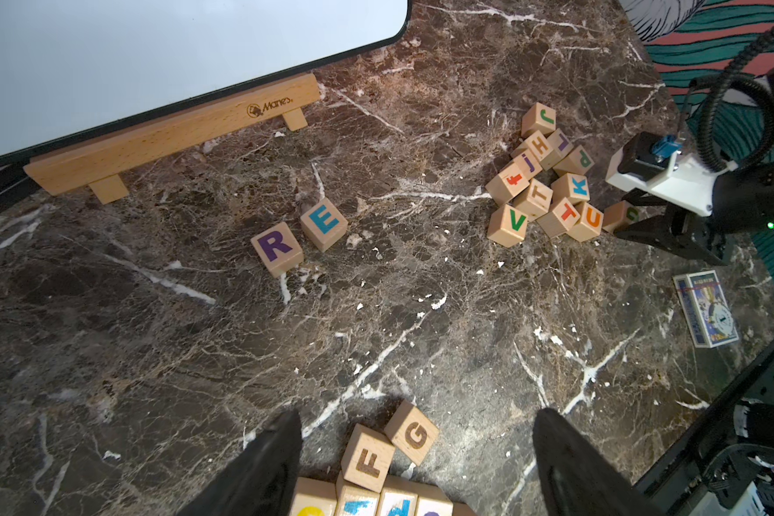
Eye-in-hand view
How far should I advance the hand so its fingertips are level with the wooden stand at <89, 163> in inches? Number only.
5.1
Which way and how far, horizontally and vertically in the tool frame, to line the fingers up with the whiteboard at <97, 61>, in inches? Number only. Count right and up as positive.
-7.6, +4.2
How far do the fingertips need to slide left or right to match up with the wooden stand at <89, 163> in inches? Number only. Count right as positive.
-8.2
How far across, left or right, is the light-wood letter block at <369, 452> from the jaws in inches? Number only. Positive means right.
-1.3
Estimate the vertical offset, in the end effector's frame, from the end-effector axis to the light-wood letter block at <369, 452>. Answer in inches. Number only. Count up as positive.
-5.3
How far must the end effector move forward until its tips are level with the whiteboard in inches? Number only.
5.8
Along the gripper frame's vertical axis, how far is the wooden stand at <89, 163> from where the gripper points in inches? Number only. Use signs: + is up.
+2.1
